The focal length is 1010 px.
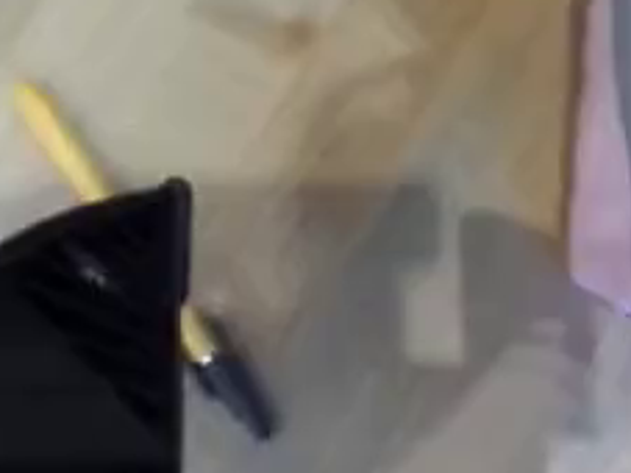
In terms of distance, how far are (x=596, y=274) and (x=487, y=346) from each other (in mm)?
43

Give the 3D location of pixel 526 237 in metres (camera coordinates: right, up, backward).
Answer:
(0.073, 0.000, -0.365)

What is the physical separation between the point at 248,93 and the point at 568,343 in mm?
140

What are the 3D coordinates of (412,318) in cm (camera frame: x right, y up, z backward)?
(3.3, -2.8, -35.7)

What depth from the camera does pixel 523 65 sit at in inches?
14.58

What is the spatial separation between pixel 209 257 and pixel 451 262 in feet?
0.276

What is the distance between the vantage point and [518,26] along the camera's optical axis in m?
0.371

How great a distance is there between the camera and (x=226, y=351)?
346 millimetres

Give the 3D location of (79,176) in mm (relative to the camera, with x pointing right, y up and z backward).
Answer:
(-80, 20, -338)

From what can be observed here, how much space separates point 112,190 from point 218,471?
0.332 feet

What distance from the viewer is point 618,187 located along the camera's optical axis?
0.335 metres

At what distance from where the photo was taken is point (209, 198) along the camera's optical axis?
1.150 ft

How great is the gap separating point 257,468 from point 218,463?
1.3cm

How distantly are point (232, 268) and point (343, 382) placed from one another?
0.054 metres

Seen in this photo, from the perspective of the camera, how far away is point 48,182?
343mm

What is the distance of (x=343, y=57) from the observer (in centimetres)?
36.1

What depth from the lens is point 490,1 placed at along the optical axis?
1.216 feet

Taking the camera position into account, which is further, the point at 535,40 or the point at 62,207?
the point at 535,40

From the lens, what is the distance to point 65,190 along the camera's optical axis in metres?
0.343
